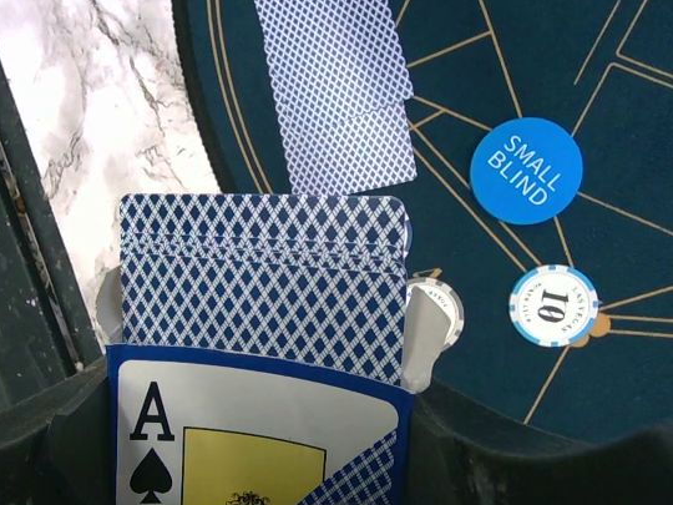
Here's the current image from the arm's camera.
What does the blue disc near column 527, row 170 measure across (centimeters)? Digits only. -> 5
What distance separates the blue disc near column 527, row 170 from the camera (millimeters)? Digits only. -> 230
